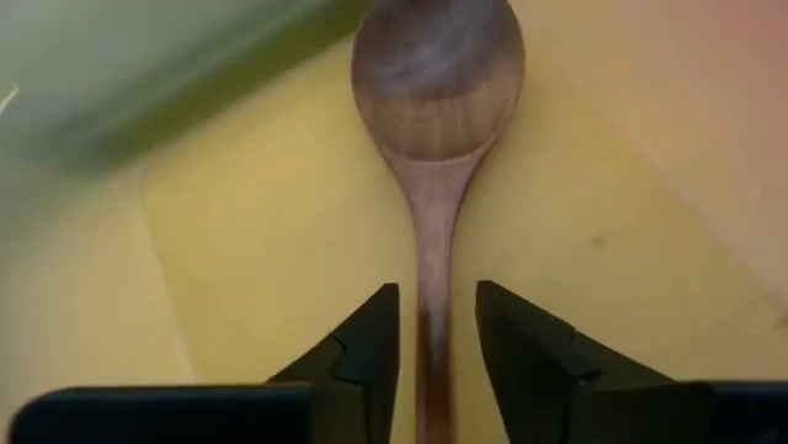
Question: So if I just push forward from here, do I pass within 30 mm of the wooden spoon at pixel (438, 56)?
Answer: no

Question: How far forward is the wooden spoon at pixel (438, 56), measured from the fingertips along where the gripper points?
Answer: 3.6 cm

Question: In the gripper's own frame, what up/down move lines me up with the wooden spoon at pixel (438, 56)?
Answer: up by 6.3 cm

